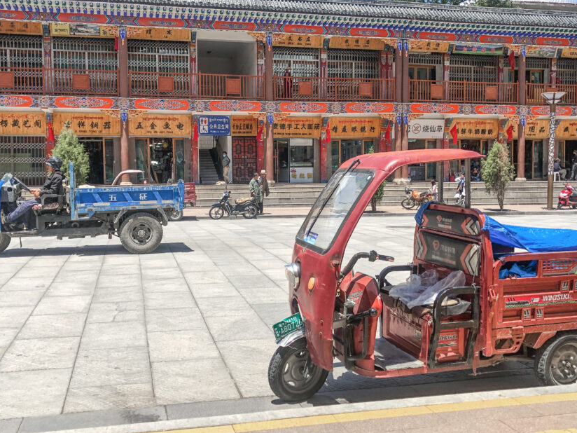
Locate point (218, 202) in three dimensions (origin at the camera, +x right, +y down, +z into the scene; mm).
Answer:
(-2397, -470, 18873)

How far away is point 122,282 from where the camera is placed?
327 inches

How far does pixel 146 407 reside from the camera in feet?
13.4

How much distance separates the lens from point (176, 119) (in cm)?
2487

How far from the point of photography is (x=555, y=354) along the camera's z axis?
14.6 feet

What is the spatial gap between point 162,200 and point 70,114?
14.5m

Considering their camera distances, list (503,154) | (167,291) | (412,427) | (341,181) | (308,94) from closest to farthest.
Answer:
(412,427), (341,181), (167,291), (503,154), (308,94)

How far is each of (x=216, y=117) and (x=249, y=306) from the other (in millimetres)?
19019

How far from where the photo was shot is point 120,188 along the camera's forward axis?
10771 mm

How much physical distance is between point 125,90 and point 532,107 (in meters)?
19.8

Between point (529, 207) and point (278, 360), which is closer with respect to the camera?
point (278, 360)

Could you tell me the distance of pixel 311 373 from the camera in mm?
4185

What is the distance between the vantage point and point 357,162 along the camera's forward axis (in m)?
4.27

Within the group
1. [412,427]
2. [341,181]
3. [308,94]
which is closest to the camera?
[412,427]

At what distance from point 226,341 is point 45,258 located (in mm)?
6205

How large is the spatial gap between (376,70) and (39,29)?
1559 centimetres

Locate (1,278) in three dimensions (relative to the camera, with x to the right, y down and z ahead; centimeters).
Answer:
(-447, 96, 840)

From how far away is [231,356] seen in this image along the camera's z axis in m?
5.19

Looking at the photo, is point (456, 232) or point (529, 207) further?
point (529, 207)

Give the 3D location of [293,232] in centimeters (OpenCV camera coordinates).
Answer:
(12, 44, 1480)

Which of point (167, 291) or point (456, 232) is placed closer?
point (456, 232)

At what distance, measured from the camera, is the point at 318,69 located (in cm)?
2679

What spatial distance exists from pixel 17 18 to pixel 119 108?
5.19 meters
